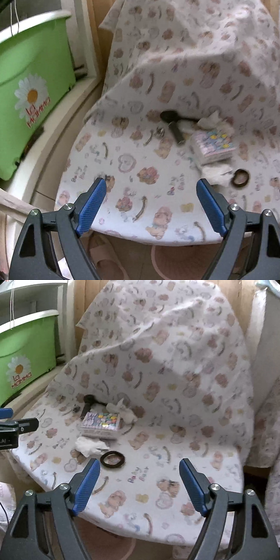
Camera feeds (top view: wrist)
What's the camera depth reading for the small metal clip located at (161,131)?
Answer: 26.0 cm
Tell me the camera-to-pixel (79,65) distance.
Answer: 39.8 cm
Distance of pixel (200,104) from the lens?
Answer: 23.8 cm
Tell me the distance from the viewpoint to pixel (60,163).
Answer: 30.3 cm
